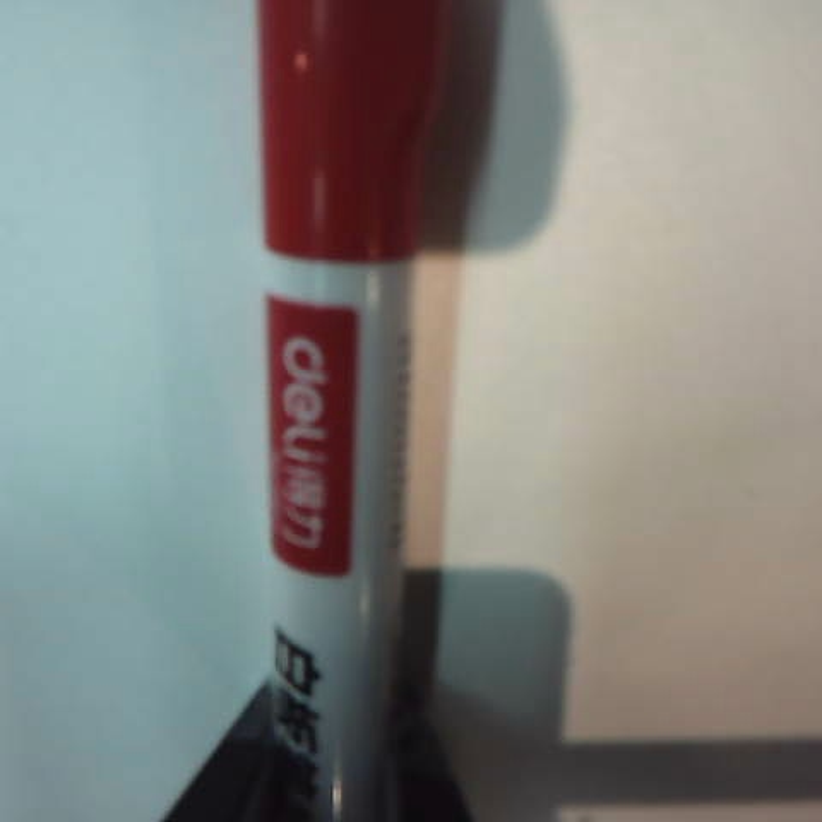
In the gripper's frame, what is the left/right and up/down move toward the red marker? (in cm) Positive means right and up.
0.4, 7.3
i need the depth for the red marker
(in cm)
6.2
